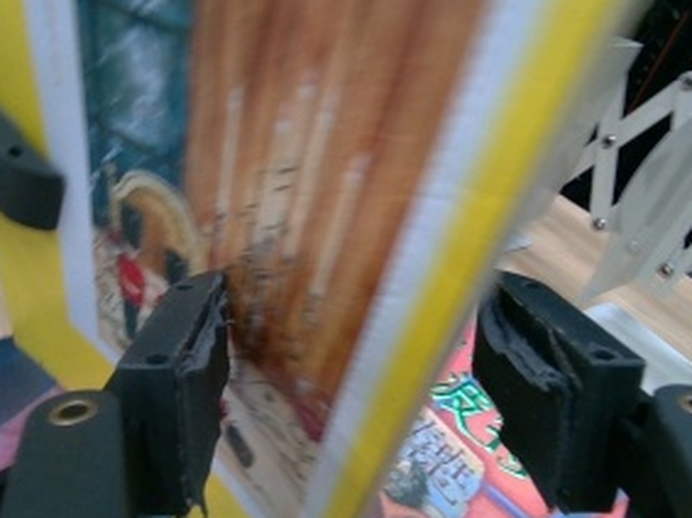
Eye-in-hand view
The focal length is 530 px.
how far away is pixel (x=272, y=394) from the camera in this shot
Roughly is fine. 12 centimeters.
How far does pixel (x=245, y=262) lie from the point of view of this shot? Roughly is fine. 10 centimeters.
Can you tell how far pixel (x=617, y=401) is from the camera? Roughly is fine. 7 centimeters.
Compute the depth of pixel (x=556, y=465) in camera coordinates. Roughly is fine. 8 centimeters.
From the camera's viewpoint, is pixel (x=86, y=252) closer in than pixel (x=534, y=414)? No.
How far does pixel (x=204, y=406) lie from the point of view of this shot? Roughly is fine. 8 centimeters.
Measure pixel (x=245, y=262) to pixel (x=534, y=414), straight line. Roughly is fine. 5 centimeters.
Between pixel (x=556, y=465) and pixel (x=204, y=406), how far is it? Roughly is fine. 5 centimeters.
